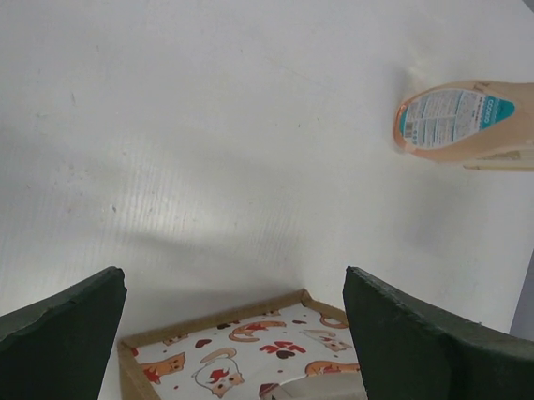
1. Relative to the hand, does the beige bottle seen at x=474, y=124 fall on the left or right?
right
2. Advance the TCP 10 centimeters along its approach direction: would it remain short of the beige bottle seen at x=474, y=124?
Yes.
